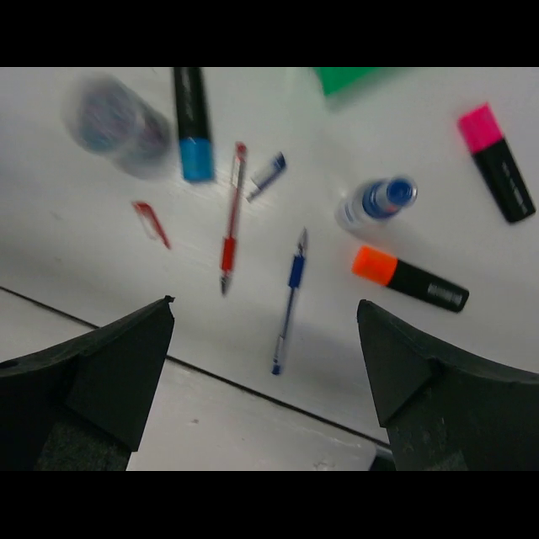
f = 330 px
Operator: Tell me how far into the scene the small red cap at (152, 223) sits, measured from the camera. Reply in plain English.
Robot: About 30.4 cm.
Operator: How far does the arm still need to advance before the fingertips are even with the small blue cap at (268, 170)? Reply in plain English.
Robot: Roughly 17.6 cm.
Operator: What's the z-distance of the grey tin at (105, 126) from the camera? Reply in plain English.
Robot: 25.8 cm.
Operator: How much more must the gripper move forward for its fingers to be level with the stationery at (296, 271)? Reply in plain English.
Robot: 10.9 cm ahead.
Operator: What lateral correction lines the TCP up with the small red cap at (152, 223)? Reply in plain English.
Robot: For the small red cap at (152, 223): 11.0 cm to the left.
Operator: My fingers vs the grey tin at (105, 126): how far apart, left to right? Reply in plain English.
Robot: Approximately 13.0 cm to the left.
